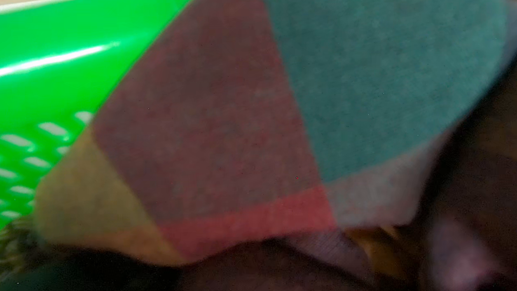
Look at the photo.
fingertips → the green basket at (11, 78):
0.099 metres
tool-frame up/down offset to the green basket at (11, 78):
0.062 metres up
